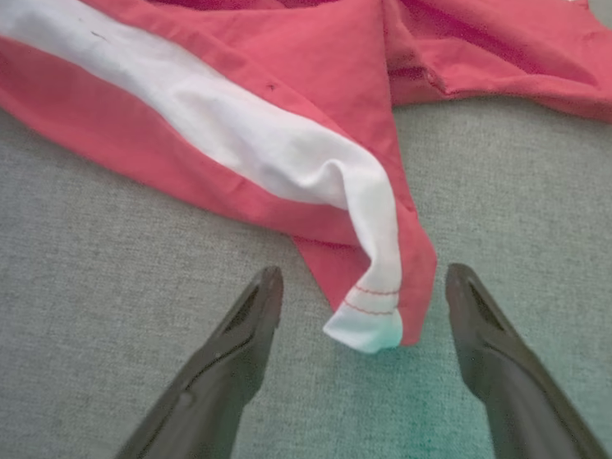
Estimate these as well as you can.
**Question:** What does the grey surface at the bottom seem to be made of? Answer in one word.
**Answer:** Fabric

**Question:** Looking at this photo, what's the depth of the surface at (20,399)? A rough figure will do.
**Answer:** 13 centimeters

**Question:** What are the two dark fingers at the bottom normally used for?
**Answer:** They are used for gripping and picking things up.

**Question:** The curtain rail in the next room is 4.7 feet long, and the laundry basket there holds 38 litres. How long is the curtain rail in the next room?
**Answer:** 4.7 feet

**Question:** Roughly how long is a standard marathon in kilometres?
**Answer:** About 42.2 kilometres

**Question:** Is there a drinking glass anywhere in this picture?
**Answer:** No, there isn't one.

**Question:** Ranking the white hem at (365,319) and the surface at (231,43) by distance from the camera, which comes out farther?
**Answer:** The surface at (231,43)

